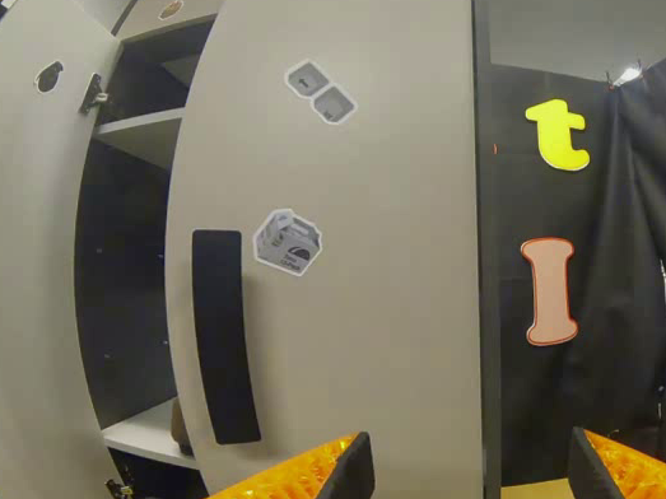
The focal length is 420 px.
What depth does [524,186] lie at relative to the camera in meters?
0.992

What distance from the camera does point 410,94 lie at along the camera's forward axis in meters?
0.344

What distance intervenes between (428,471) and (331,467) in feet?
0.827

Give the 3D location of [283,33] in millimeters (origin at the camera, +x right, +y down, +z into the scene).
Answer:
(-64, -223, 332)

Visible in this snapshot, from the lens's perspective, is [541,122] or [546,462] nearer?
[546,462]

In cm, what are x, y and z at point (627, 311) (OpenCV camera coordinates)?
(78.2, 19.2, 87.5)

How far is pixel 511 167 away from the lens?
1.006 meters

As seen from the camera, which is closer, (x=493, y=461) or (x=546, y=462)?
(x=493, y=461)

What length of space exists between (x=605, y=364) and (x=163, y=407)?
107.1 cm

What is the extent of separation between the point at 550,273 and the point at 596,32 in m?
0.949

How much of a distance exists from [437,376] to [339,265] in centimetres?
13.5

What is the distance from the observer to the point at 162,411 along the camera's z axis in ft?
1.935

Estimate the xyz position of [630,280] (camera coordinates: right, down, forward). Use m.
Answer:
(0.799, 0.094, 0.884)

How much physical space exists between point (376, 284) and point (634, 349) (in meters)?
0.962

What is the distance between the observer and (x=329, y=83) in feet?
1.100

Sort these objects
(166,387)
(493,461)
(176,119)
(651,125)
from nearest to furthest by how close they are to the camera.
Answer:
1. (493,461)
2. (176,119)
3. (166,387)
4. (651,125)

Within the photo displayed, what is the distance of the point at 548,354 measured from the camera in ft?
3.012

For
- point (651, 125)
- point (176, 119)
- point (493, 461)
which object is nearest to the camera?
point (493, 461)

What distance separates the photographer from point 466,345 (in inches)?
12.93

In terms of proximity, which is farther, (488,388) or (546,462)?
(546,462)

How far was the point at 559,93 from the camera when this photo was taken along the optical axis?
106.5 cm

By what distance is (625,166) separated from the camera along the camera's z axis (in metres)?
0.959

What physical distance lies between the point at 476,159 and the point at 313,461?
31.2cm
